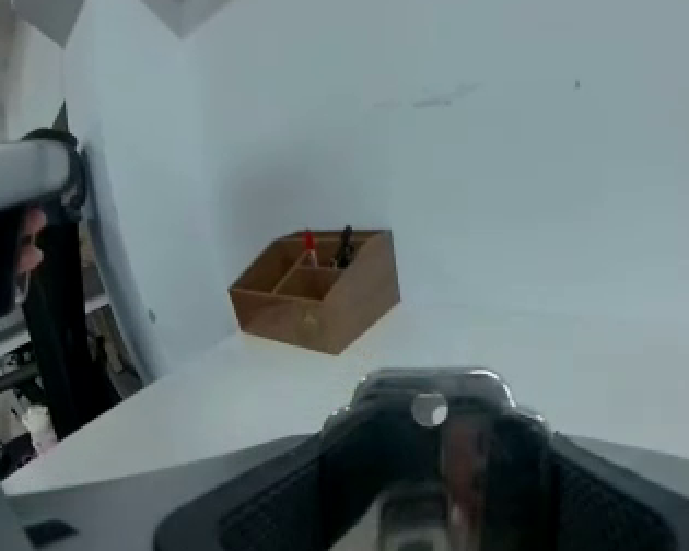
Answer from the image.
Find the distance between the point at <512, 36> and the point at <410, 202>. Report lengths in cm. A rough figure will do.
24 cm.
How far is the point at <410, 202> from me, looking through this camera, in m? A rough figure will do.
0.44 m.
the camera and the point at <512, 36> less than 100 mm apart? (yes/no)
No.
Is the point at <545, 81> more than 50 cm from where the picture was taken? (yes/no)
No.
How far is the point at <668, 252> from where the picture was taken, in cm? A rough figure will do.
25 cm.
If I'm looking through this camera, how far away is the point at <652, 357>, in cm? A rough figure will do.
25 cm.
